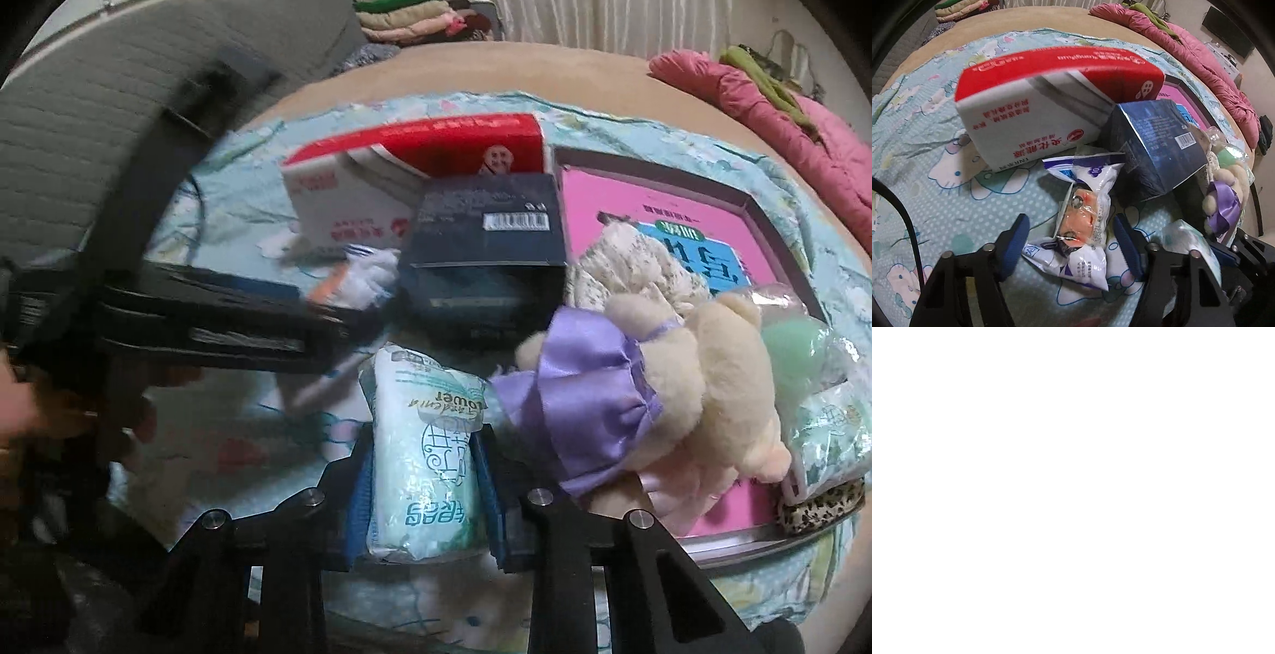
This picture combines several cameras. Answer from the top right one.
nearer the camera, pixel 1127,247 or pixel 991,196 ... Pixel 1127,247.
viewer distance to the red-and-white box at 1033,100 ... 0.083 metres.
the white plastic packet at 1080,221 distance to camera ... 0.095 metres.
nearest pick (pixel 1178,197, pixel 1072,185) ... Pixel 1072,185.
